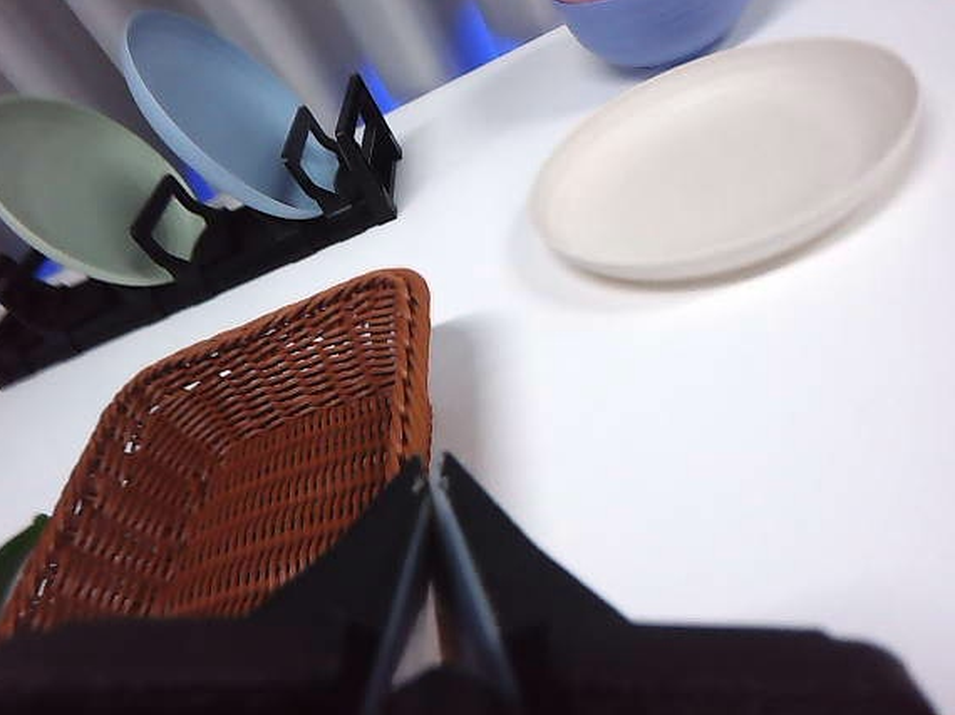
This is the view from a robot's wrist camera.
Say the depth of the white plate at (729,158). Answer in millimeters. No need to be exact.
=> About 431 mm
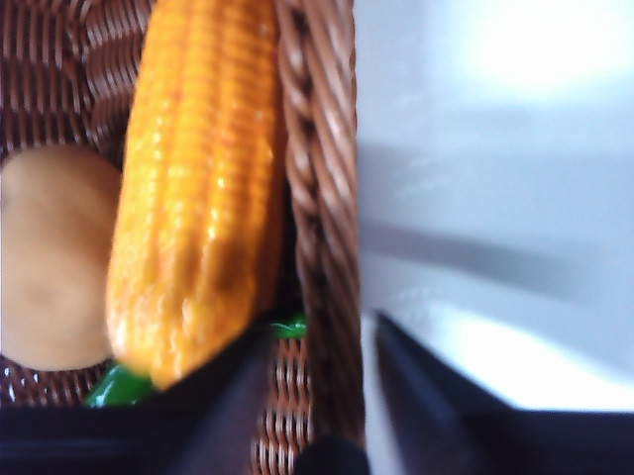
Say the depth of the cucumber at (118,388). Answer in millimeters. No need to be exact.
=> About 158 mm
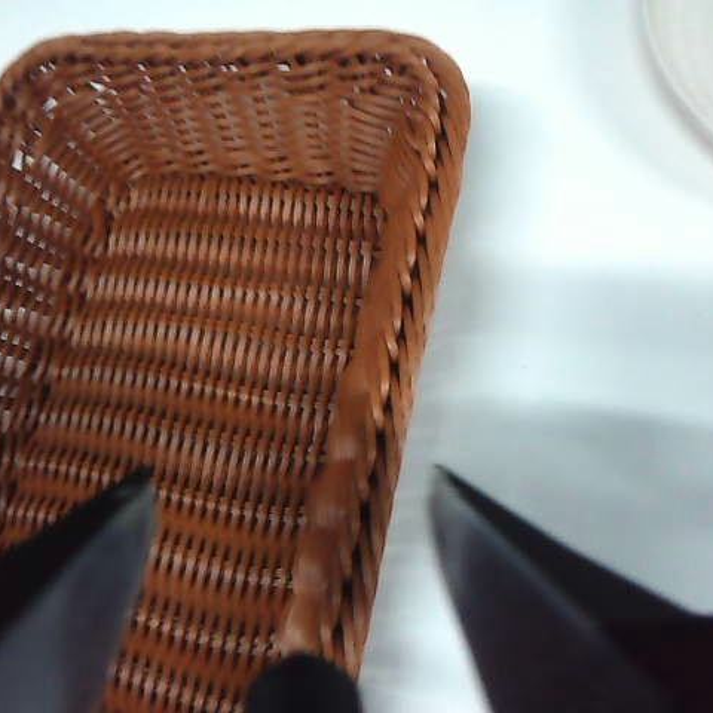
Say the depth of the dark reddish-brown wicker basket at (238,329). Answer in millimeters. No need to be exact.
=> About 271 mm
